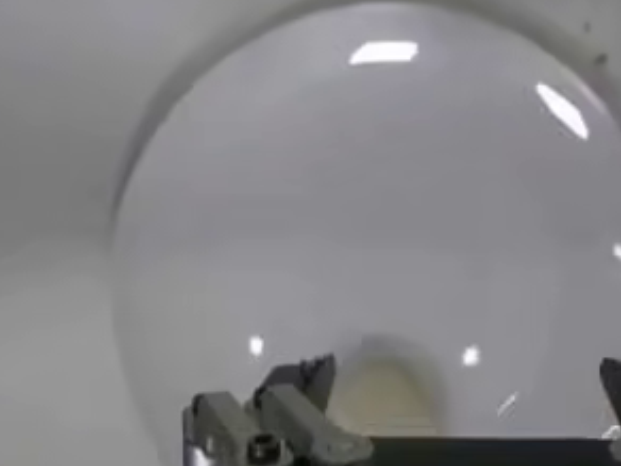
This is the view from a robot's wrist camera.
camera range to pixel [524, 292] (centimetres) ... 41.3
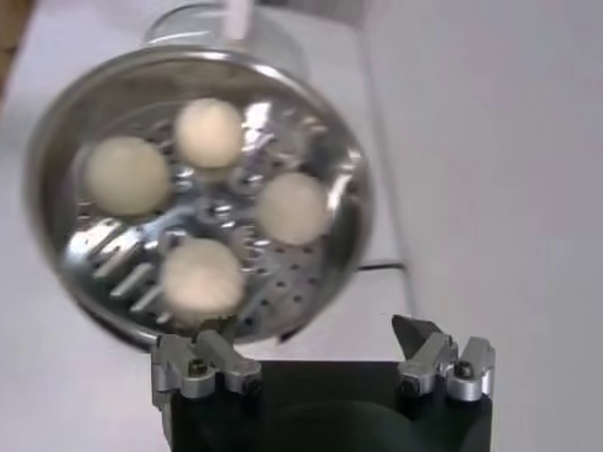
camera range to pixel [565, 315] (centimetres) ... 34.5
